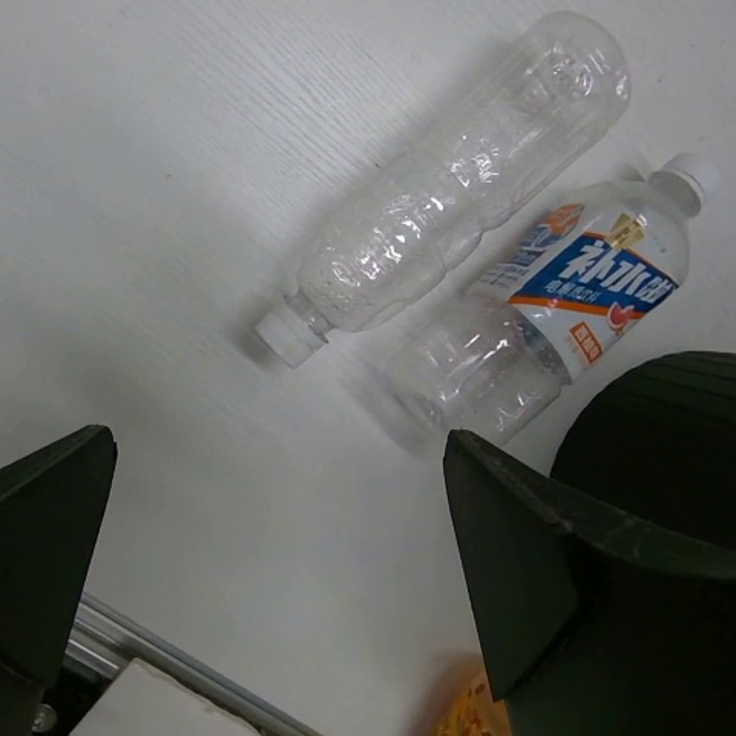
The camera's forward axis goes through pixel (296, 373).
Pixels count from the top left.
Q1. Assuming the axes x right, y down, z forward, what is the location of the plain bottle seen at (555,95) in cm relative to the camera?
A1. (12.7, -13.6, 29.3)

